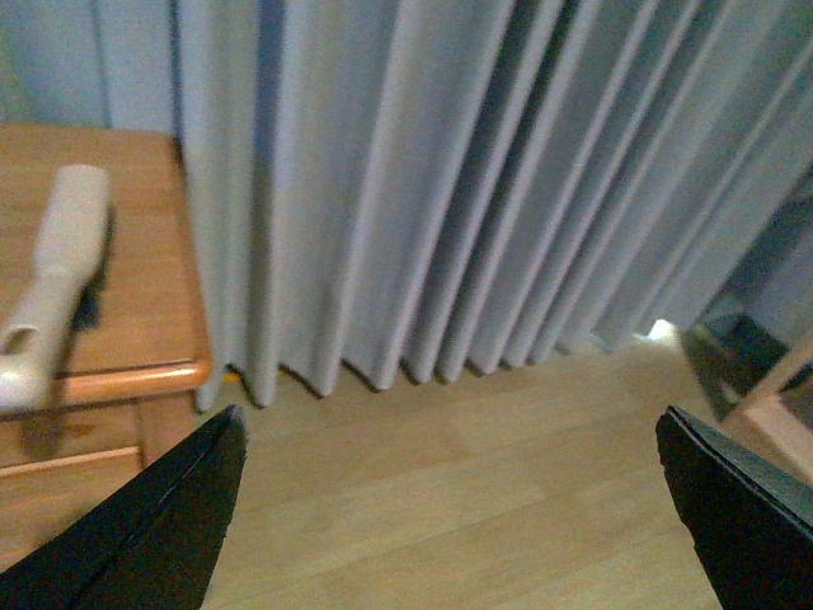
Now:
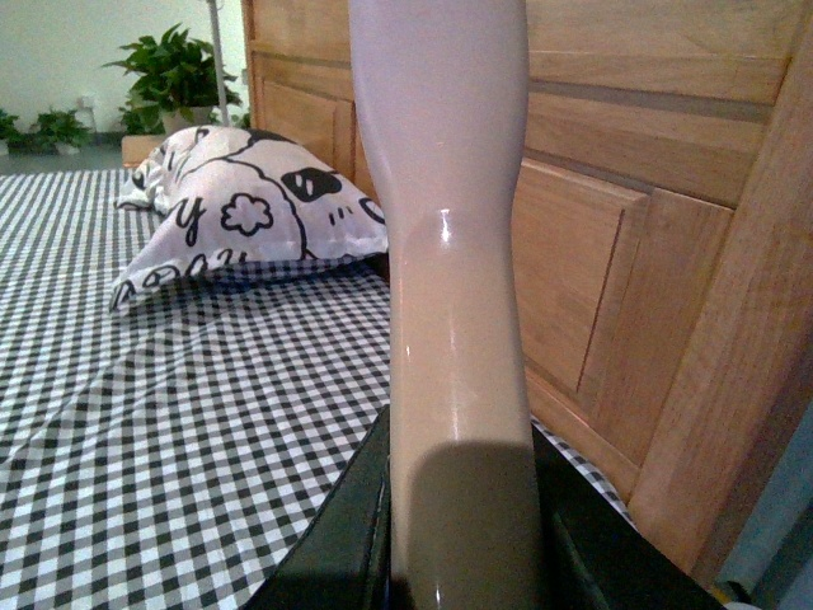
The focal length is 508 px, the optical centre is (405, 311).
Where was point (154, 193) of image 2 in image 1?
out of view
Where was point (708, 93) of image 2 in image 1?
out of view
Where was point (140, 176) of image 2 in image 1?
out of view
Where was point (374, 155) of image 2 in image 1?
moved
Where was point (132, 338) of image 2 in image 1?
out of view
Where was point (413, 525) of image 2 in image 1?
moved
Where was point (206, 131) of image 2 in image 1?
out of view
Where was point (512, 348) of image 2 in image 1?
moved
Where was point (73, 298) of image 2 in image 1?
out of view
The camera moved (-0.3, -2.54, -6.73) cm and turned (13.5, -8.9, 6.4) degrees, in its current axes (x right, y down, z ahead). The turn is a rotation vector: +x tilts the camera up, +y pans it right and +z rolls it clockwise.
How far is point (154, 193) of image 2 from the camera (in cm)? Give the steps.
In image 1: out of view, so can't triangulate
Depth ≈ 101.8 cm
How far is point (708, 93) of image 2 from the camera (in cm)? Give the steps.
In image 1: out of view, so can't triangulate
Depth ≈ 35.7 cm
